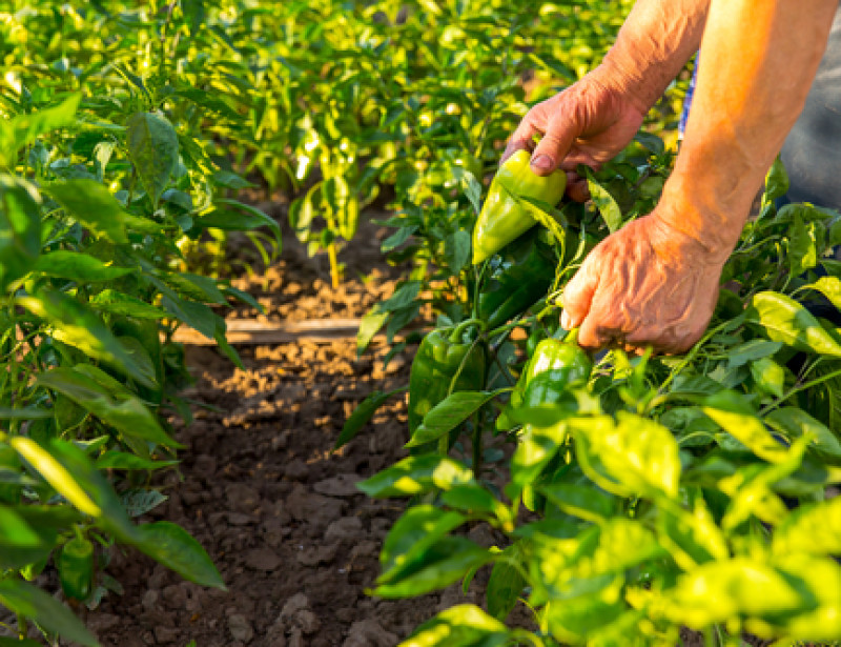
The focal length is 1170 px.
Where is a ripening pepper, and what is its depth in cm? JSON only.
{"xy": [509, 206], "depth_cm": 86.1}
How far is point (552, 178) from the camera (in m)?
0.872
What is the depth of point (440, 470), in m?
0.620
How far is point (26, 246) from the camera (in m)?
0.570
